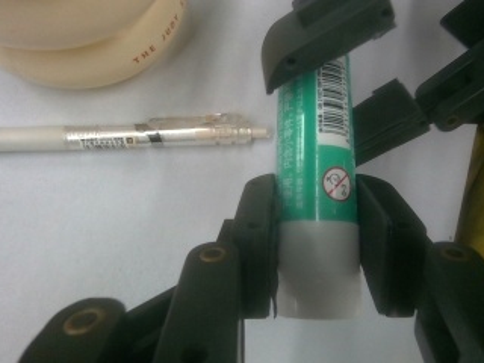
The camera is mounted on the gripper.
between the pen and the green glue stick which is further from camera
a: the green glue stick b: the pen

b

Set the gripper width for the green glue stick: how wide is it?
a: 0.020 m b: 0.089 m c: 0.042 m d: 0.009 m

a

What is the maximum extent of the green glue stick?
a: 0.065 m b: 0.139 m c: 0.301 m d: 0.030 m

a

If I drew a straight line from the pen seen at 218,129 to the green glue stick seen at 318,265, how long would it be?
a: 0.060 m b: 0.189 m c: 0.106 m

c

